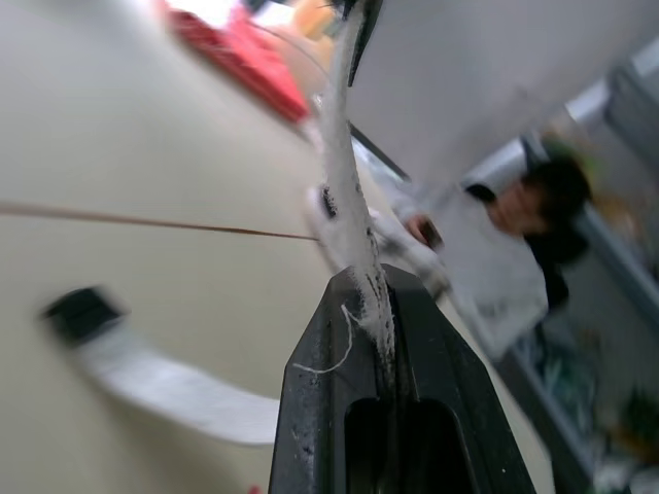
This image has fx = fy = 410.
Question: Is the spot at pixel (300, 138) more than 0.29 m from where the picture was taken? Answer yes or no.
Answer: yes

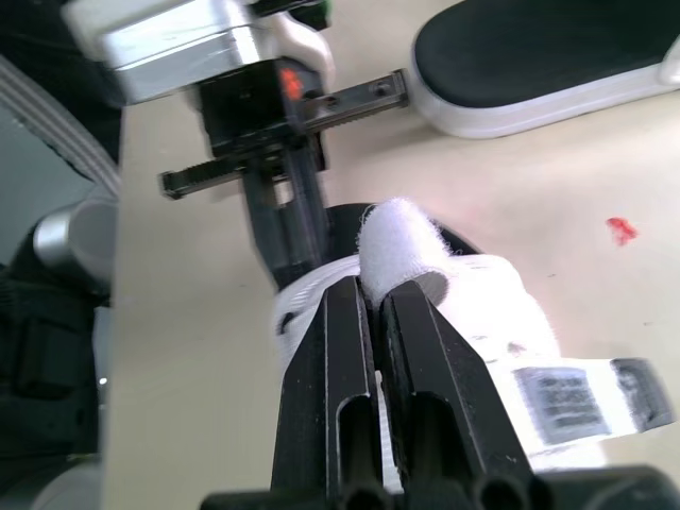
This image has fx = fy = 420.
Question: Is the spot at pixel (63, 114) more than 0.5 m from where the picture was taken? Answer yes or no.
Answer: yes

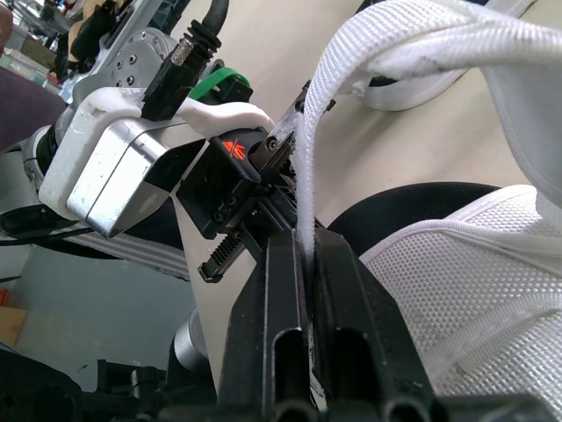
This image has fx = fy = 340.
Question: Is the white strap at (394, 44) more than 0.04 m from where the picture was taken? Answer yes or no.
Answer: yes

